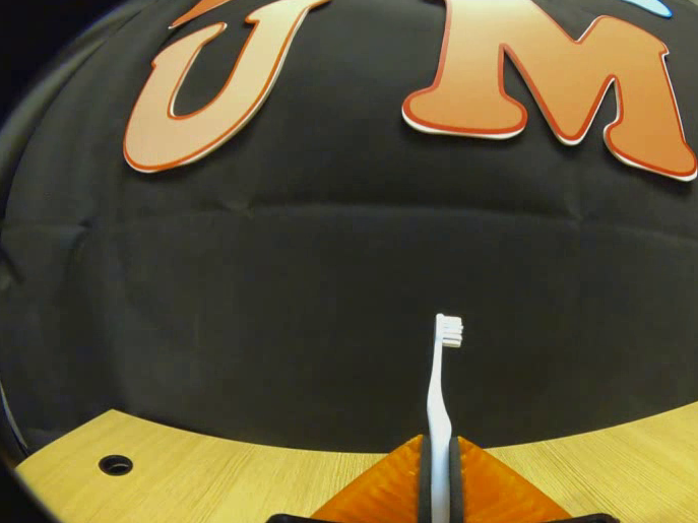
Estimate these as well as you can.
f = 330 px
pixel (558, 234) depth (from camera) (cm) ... 27.5
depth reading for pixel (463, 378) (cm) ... 30.8
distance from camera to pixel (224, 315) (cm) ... 34.6
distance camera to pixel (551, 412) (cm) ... 29.6
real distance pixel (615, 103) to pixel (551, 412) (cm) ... 43.5
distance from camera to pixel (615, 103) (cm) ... 23.2
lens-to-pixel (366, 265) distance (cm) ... 31.2
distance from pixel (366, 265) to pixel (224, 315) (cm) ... 17.5
